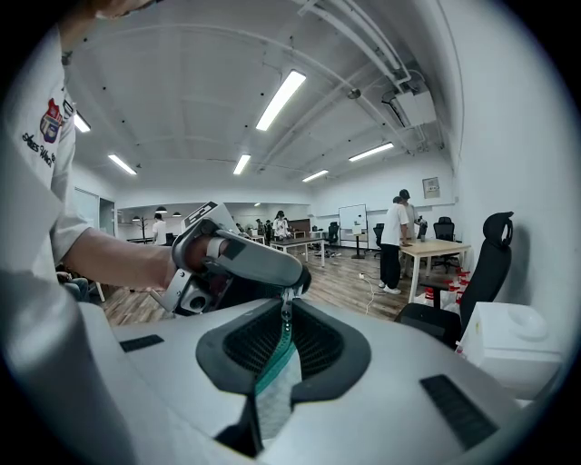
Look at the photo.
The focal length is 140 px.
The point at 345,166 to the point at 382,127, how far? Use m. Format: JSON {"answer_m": 2.23}
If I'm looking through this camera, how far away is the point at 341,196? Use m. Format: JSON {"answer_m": 5.45}
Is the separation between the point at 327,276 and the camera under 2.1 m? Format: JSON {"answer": false}
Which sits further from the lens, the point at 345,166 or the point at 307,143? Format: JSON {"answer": "point at 345,166"}
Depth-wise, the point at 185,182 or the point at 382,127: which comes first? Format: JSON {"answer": "point at 382,127"}
